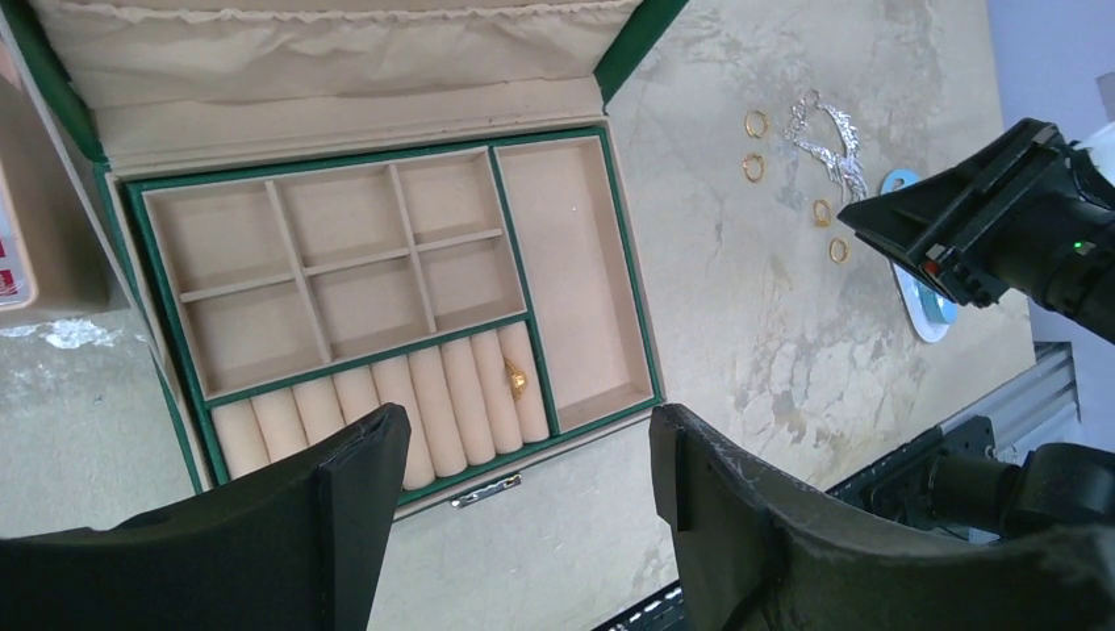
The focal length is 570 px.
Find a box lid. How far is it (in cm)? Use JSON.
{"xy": [191, 84], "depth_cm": 20.2}
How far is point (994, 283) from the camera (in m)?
0.350
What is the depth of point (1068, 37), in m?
0.586
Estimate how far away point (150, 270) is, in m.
0.211
